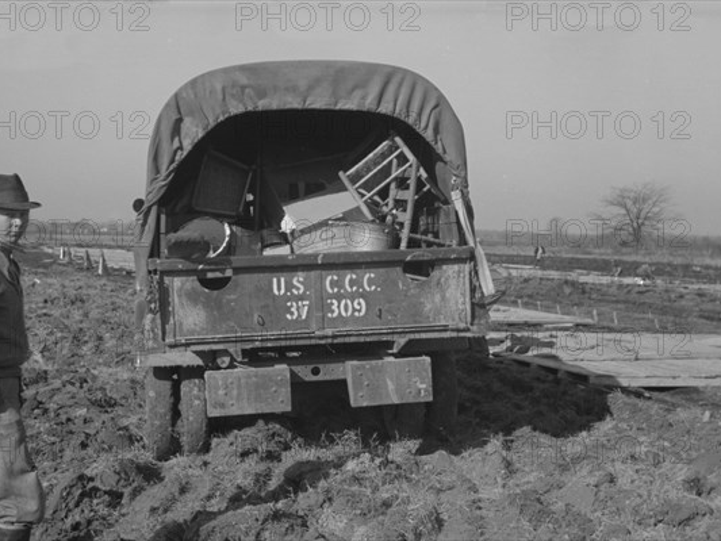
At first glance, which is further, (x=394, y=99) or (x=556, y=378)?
(x=556, y=378)

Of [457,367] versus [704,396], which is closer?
[704,396]

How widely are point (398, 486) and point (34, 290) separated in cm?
1949

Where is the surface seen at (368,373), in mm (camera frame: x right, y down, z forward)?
(58, 743, 6828)

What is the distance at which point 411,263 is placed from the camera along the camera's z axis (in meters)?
7.28

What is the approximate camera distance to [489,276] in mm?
7161

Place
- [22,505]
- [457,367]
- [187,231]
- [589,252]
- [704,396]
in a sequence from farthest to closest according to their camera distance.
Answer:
[589,252] > [457,367] > [704,396] > [187,231] > [22,505]

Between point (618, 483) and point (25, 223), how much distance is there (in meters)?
3.91

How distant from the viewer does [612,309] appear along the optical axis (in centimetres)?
2305

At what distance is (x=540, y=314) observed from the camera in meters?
17.6

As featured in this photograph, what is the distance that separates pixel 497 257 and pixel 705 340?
43.9 metres

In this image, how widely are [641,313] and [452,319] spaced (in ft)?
52.7

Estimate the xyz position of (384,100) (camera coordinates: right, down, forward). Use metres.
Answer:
(0.19, -1.32, 7.38)

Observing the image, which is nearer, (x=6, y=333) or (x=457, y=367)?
(x=6, y=333)

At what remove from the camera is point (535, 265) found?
43782 mm

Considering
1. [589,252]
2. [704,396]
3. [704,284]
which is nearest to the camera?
[704,396]

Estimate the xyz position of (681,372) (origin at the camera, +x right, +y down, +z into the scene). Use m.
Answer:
(3.54, 1.13, 10.49)

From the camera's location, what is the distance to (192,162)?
8160 millimetres

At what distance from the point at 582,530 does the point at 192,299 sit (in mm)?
3228

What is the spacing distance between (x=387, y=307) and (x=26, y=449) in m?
3.22

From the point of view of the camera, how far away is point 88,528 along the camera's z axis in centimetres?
556

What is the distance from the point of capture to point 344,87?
735 cm

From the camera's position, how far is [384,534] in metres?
5.19
